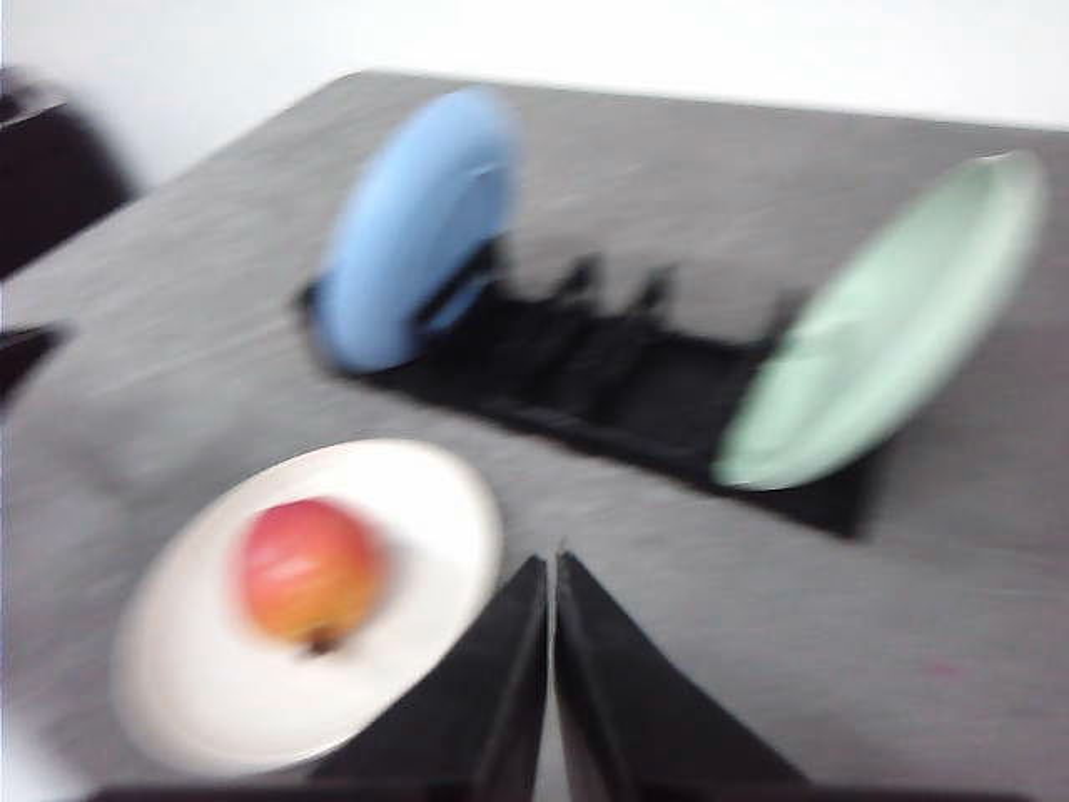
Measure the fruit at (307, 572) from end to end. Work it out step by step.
Real size: about 7.5 cm
Opposite edges: (242, 540), (372, 605)
Apparent size = sqrt((372 - 242)^2 + (605 - 540)^2) = 145 px
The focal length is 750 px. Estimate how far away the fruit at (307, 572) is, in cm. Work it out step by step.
Depth = focal length * real size / apparent size = 750 * 7.5 / 145 = 38.8 cm
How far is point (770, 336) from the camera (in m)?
0.453
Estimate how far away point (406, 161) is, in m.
0.436
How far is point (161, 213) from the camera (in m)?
0.846
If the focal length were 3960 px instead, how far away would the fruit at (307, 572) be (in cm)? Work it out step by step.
Depth = focal length * real size / apparent size = 3960 * 7.5 / 145 = 204.8 cm
